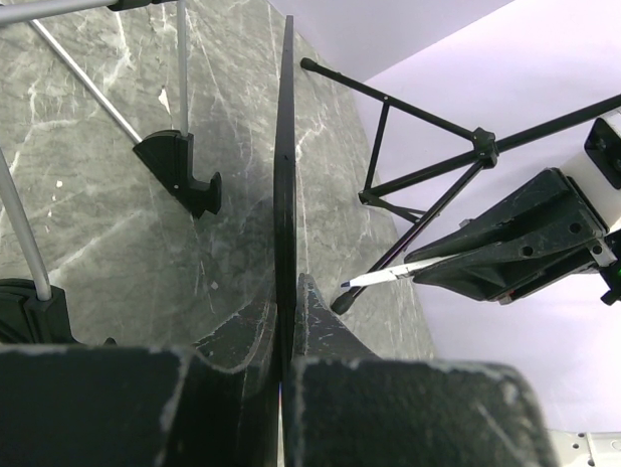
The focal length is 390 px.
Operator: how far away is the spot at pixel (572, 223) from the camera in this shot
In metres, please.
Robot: Around 0.264m.
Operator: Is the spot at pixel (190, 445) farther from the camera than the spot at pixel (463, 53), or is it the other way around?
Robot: The spot at pixel (463, 53).
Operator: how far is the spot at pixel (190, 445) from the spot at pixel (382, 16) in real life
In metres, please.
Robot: Around 0.880m.
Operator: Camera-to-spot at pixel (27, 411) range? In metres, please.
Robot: Around 0.031m.
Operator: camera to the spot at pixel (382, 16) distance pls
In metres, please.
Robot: Around 0.778m.
